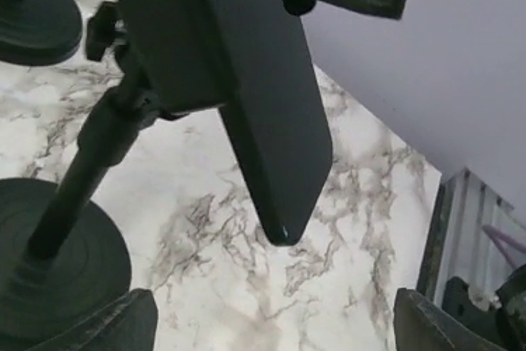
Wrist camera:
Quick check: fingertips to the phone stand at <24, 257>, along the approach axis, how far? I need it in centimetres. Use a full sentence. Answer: The forward distance from the fingertips along the approach axis to the phone stand at <24, 257> is 10.5cm.
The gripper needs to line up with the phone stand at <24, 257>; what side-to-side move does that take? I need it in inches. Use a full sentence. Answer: The horizontal offset in the image from the tool tip to the phone stand at <24, 257> is 5.8in to the left.
